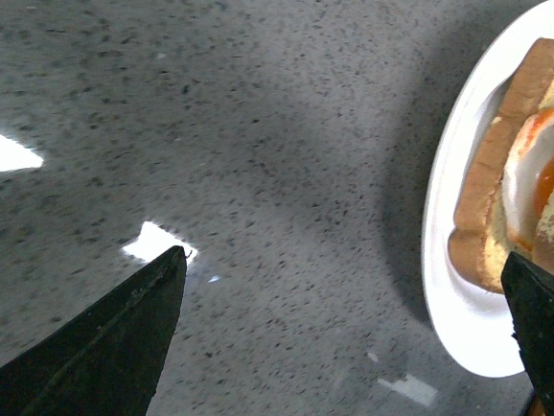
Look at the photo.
distance camera the fried egg at (539, 163)
Give it in mm.
197

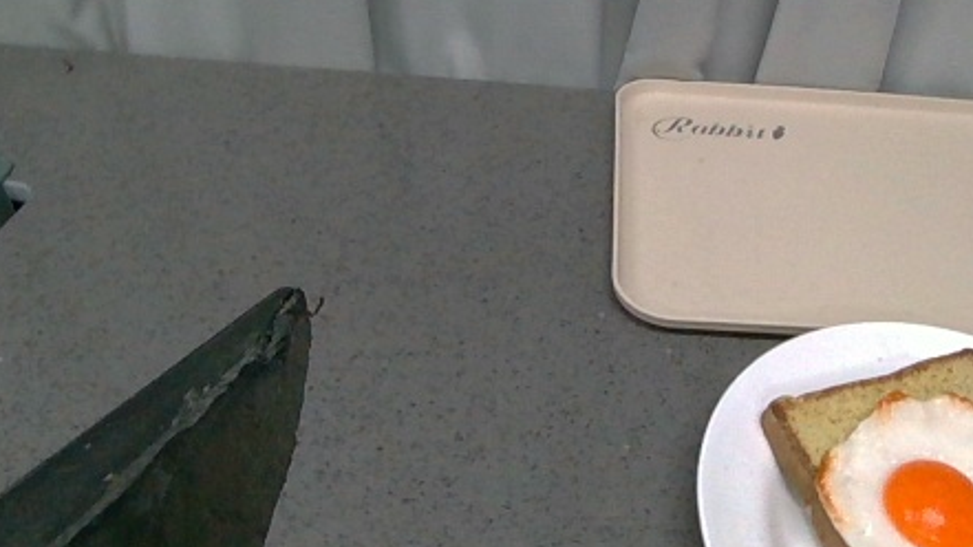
distance camera the plate at (753, 501)
Give it in mm.
372

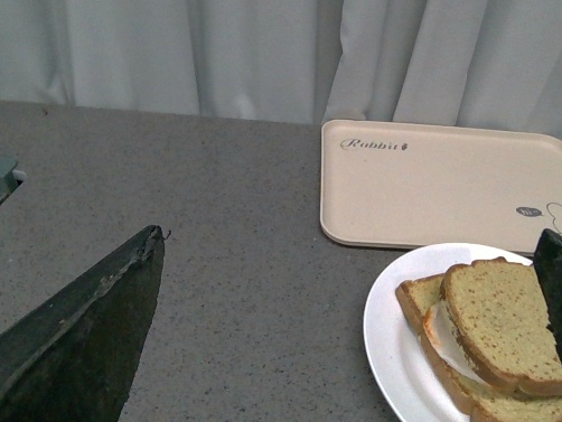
distance camera the plate at (389, 327)
Give it in mm.
375

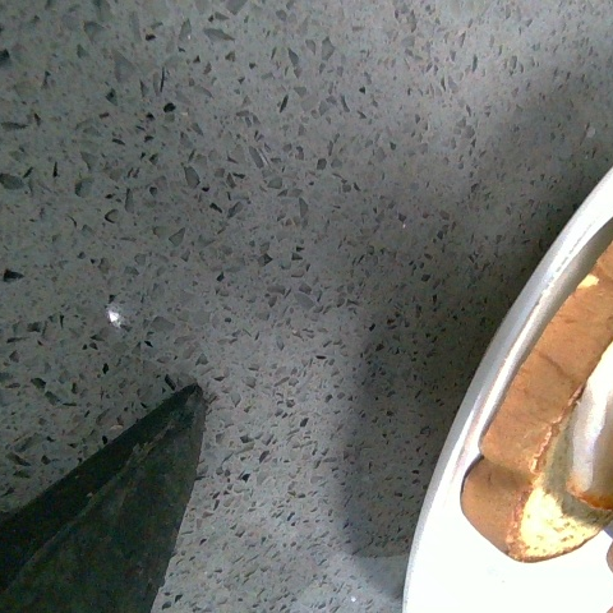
distance camera the egg slice at (603, 406)
Give it in mm.
136

